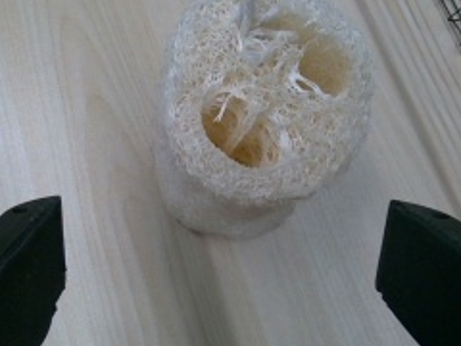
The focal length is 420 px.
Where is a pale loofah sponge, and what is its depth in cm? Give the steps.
Position in the image: (264, 116)
Opposite edges: (164, 90), (367, 120)
Size in the image = √((367 − 164)² + (120 − 90)²) = 205 px
Actual size ≈ 5.8 cm
Depth = focal length × actual size / size in the image = 420 × 5.8 / 205 = 11.9 cm
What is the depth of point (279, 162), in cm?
11.1
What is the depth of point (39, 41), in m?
0.20
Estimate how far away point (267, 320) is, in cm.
17.5
